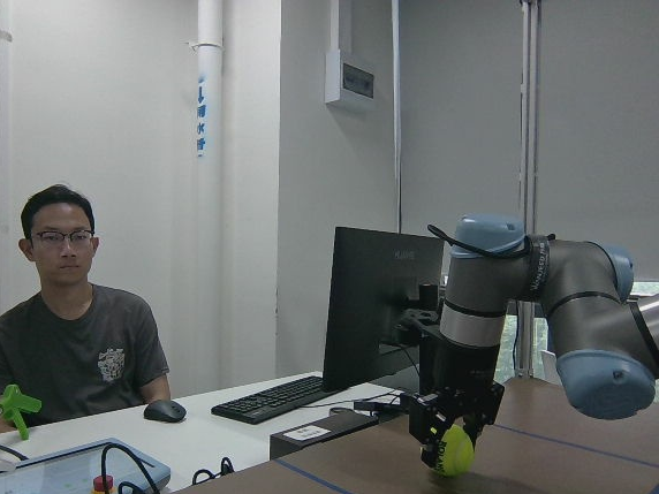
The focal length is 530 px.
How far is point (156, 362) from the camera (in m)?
1.55
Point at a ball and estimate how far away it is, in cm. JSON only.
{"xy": [455, 455], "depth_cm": 69.2}
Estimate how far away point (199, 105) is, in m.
2.51
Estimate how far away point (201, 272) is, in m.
2.54
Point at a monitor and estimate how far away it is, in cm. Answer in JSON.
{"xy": [386, 273], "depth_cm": 114.0}
